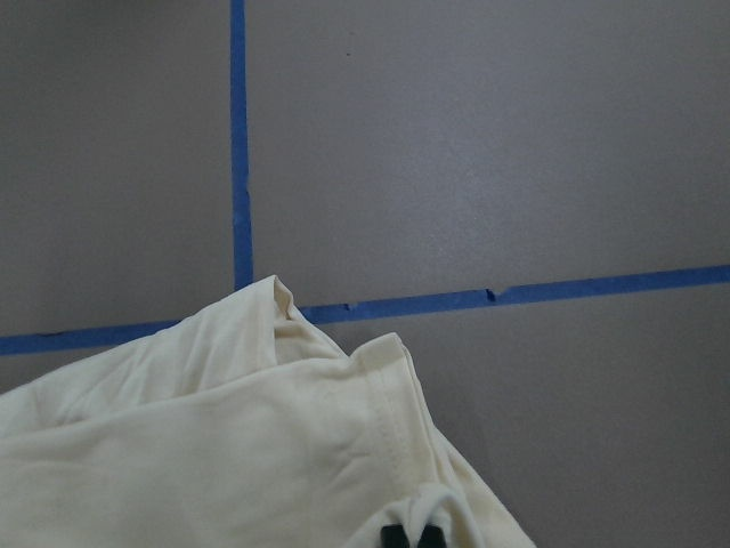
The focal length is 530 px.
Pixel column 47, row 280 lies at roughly 275mm from the camera.
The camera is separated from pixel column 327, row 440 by 229mm.
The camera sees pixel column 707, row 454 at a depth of 243mm.
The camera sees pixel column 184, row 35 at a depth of 361mm.
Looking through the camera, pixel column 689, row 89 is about 346mm away.
